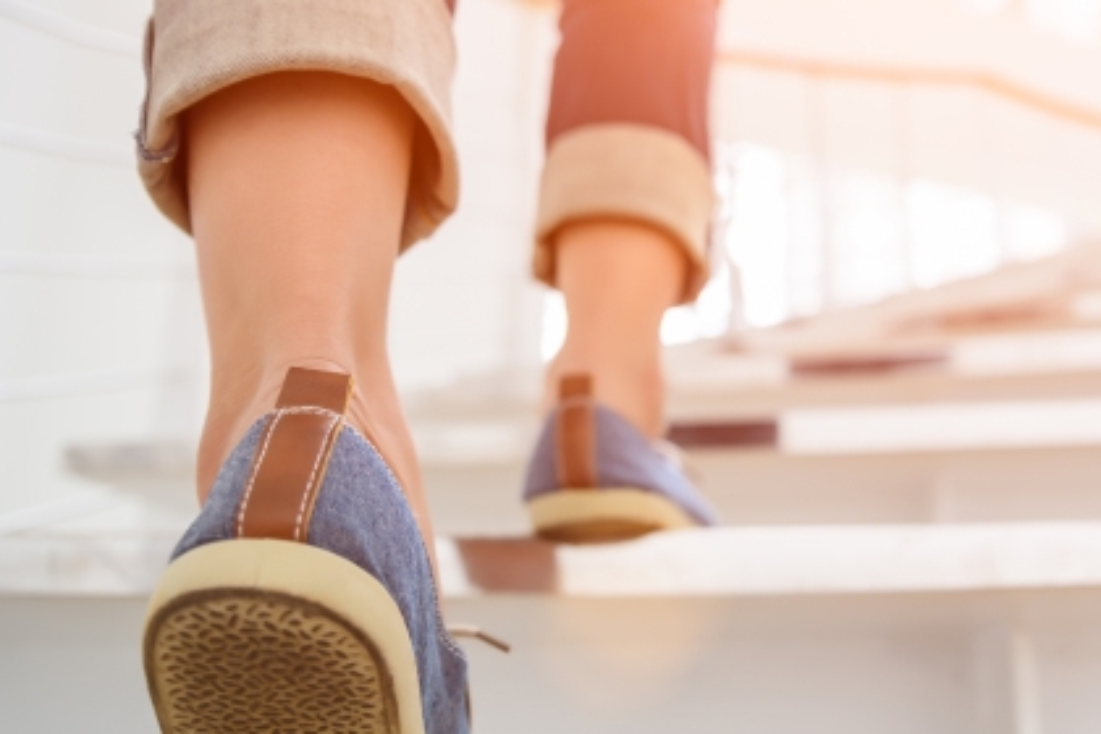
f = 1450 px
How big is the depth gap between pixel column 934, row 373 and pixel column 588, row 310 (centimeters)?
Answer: 37.9
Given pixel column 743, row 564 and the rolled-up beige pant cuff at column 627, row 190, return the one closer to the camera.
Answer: pixel column 743, row 564
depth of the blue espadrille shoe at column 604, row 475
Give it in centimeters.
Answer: 78.0
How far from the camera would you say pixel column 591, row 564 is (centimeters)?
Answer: 73.3
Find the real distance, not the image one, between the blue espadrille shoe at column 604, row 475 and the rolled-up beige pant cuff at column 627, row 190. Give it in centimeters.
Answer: 18.2
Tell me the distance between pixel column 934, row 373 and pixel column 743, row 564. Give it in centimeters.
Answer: 53.3
